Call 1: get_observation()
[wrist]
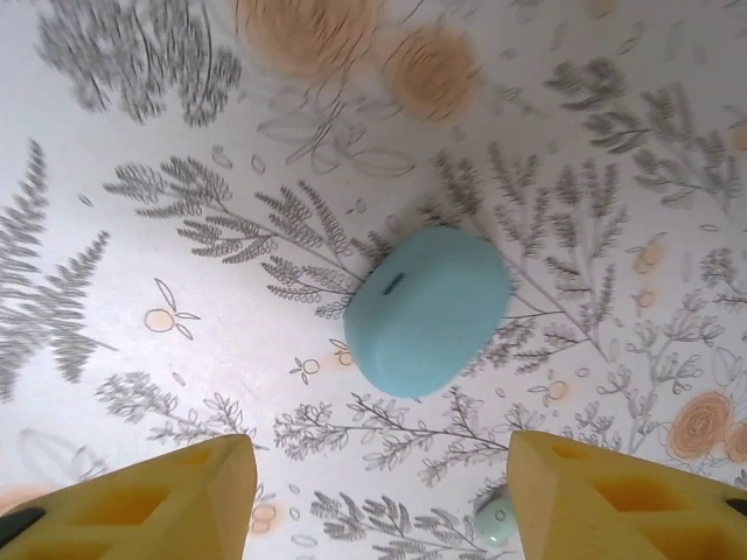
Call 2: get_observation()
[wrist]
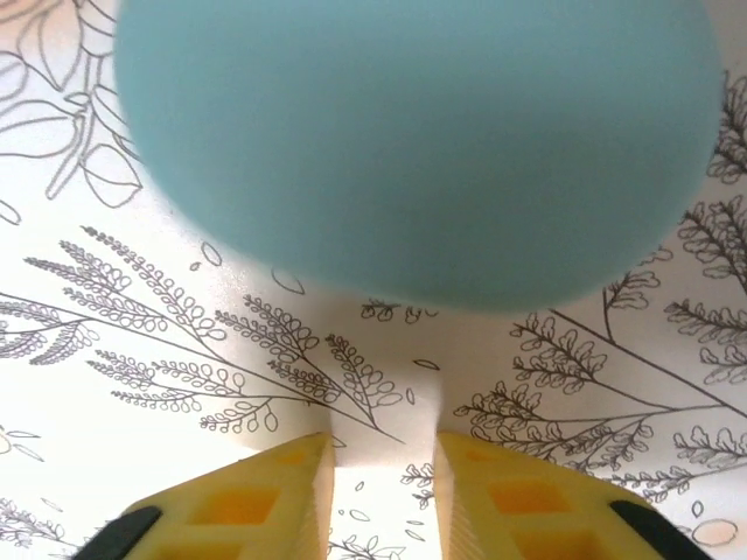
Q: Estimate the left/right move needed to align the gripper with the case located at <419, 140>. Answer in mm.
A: 5 millimetres to the right
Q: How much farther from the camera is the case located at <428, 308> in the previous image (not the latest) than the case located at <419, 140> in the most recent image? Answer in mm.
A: 77 millimetres
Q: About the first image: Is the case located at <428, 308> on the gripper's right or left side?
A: right
